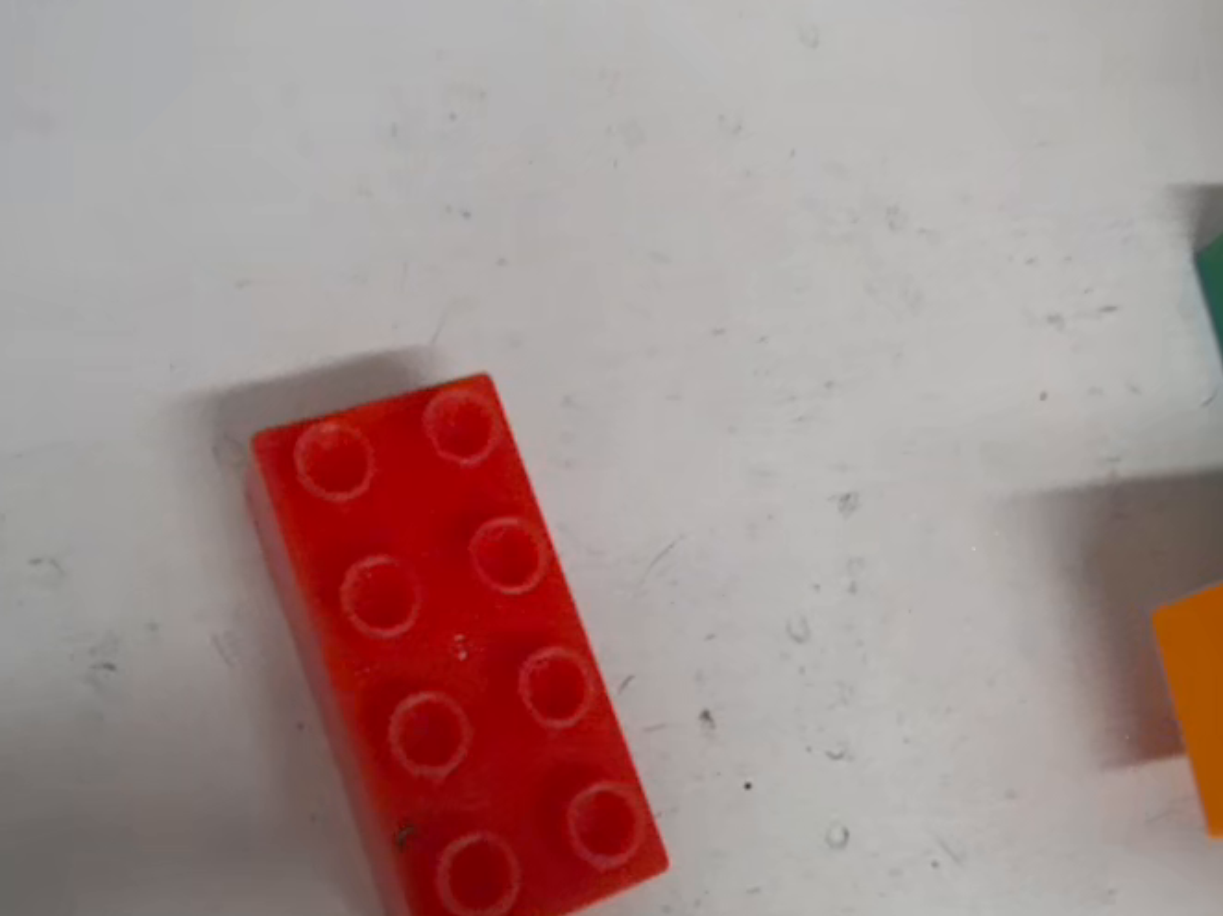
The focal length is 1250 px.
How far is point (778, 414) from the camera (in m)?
0.193
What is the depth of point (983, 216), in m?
0.215
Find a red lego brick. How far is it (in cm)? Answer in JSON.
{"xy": [488, 772], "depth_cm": 14.6}
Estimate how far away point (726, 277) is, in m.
0.196
